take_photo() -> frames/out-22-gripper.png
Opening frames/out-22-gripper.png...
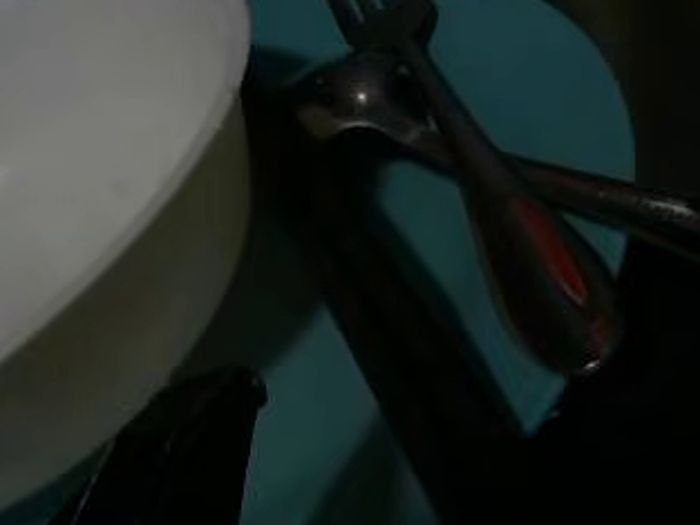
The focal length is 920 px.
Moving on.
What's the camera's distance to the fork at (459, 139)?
Approx. 173 millimeters.
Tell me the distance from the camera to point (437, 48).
Approx. 221 millimeters.
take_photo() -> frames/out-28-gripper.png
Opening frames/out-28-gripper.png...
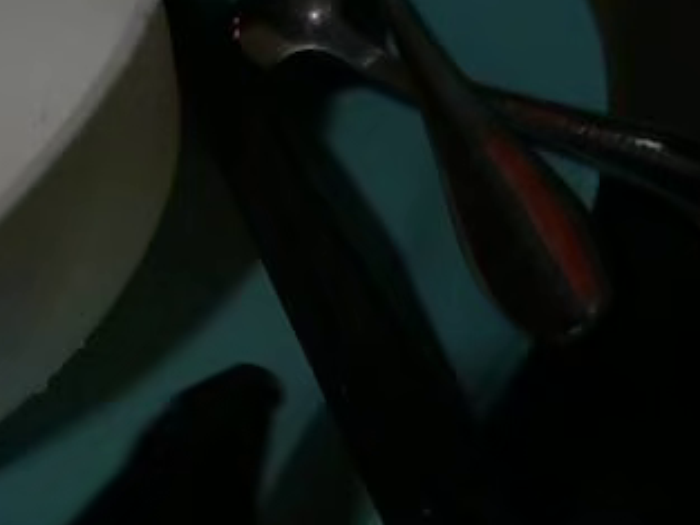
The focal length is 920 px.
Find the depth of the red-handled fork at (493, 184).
Approx. 122 millimeters.
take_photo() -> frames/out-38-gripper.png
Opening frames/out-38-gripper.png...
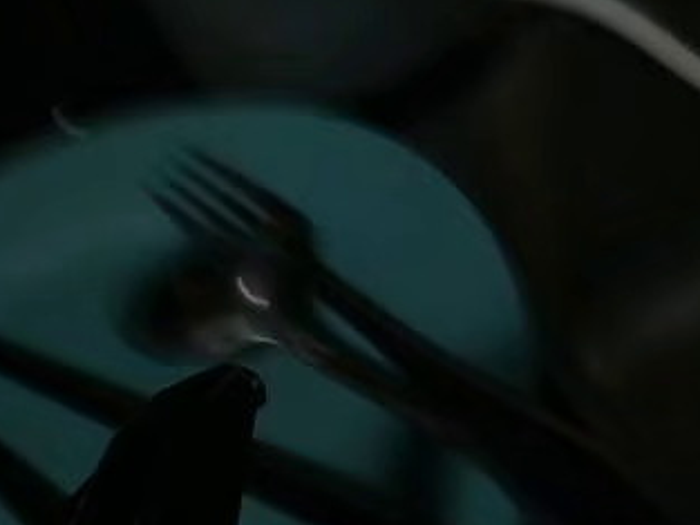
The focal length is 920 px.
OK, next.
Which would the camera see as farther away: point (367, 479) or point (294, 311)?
Point (294, 311).
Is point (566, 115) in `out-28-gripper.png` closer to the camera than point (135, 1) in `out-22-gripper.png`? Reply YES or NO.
YES.
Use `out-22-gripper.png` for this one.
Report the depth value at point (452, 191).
Approx. 183 millimeters.
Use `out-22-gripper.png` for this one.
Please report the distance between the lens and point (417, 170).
Approx. 194 millimeters.
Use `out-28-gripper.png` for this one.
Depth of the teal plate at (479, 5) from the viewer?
Approx. 177 millimeters.
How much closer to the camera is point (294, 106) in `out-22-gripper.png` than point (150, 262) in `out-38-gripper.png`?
36 millimeters.
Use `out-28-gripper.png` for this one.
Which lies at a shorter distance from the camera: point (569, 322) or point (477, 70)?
Point (569, 322).
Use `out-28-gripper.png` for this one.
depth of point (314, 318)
Approx. 129 millimeters.
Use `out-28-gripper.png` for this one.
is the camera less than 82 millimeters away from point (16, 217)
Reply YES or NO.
NO.
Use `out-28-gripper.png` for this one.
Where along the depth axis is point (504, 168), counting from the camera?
Approx. 123 millimeters.
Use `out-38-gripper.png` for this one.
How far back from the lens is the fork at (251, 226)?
Approx. 238 millimeters.
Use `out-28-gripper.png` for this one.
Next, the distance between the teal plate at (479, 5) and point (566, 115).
Approx. 52 millimeters.
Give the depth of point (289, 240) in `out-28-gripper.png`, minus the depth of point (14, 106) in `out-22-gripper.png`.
-95 millimeters.
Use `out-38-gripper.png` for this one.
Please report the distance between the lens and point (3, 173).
Approx. 263 millimeters.
